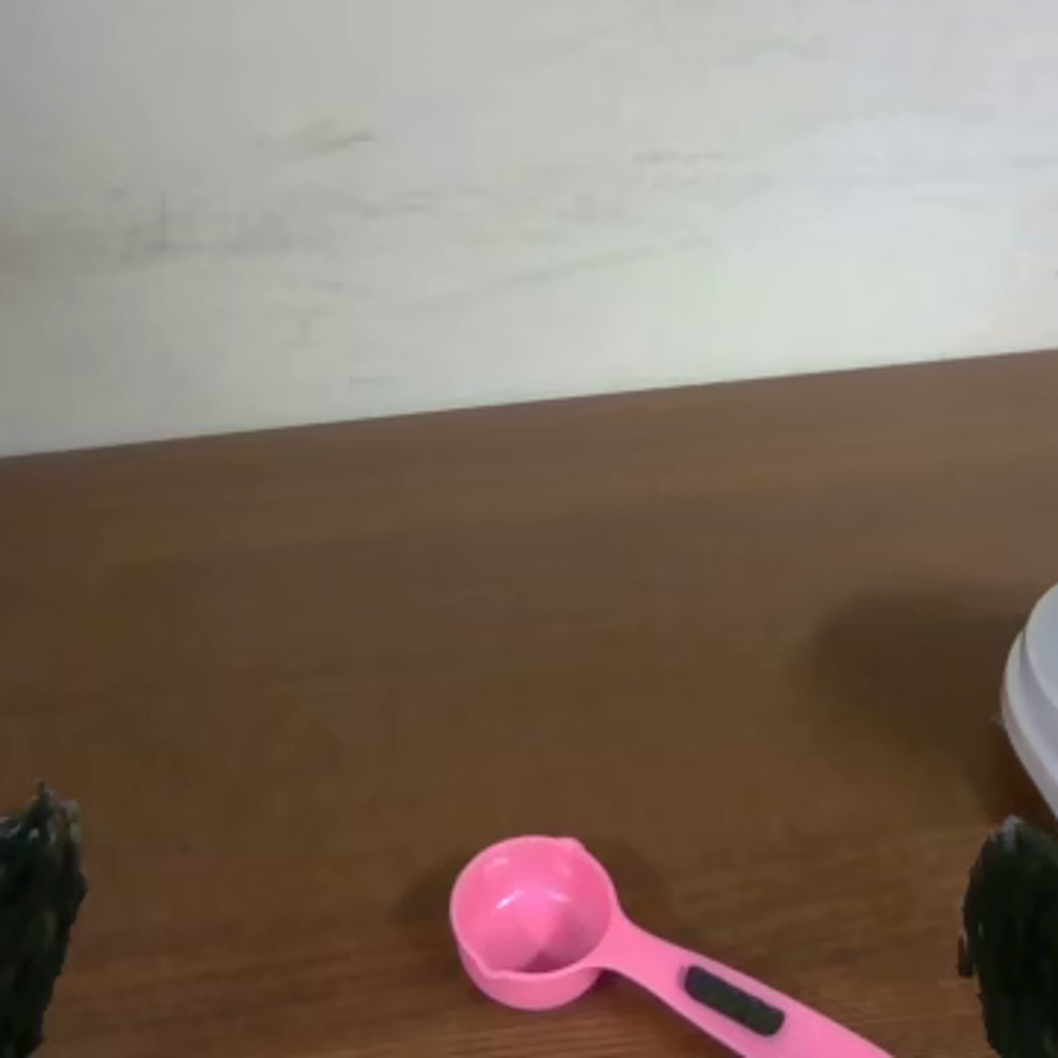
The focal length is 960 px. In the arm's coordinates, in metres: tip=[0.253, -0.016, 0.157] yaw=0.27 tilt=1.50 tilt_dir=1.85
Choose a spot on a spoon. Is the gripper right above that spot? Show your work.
Spoon: pixel (542, 927)
Spot straight below the gripper: below the picture
Error right in the picture ~ -0.013 m
Error up in the picture ~ 0.117 m
Picture right, in the arm's axes = (cos(yaw), sin(yaw)) = (cos(0.27), sin(0.27)) = (0.964, 0.267)
Picture up, in the arm's axes = (-sin(yaw), cos(yaw)) = (-0.267, 0.964)
Move = error right * picture right + error up * picture up = -0.013 * (0.964, 0.267) + 0.117 * (-0.267, 0.964) = (-0.044, 0.109) m
Goal = tip + move = (0.253, -0.016) + (-0.044, 0.109) = (0.209, 0.093) m
Distance to move = sqrt((-0.044)**2 + 0.109**2) = 0.118 m
Lined up (within 0.02 m)? 0.118 >= 0.02, so no
